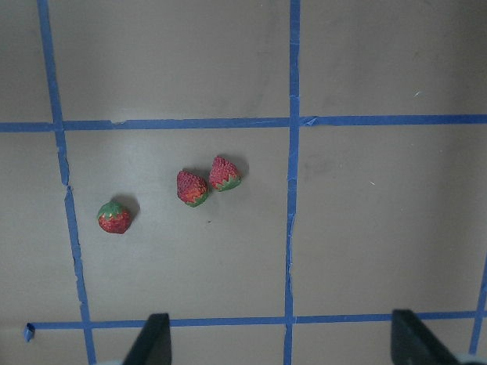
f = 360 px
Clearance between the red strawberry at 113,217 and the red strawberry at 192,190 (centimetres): 5.9 cm
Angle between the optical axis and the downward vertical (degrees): 14 degrees
